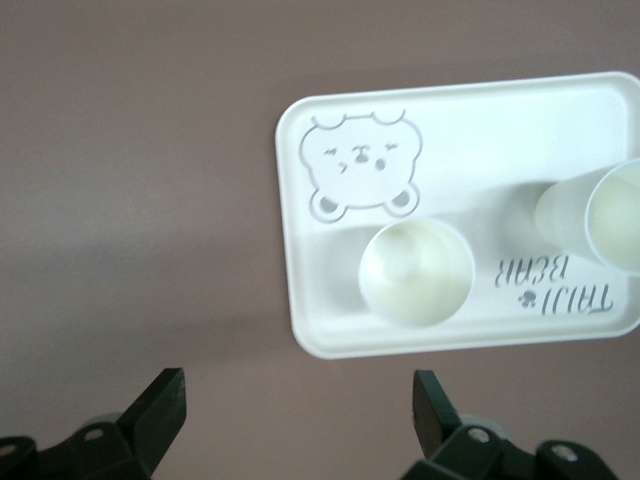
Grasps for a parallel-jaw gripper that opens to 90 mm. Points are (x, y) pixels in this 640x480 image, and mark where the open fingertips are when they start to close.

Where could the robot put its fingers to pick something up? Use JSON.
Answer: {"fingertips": [[427, 290], [452, 325]]}

